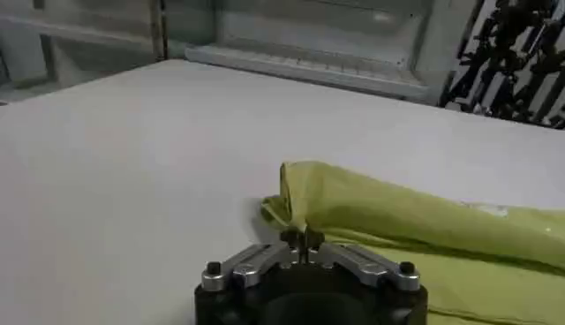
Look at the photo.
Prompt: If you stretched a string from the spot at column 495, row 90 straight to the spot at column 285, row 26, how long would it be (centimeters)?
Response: 89.5 cm

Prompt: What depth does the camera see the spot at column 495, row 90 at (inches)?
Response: 41.8 in

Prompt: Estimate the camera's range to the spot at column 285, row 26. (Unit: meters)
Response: 1.333 m

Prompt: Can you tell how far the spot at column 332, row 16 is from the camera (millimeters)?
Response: 1286 mm

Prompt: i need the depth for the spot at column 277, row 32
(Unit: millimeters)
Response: 1348 mm

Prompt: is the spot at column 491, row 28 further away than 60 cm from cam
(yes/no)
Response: yes

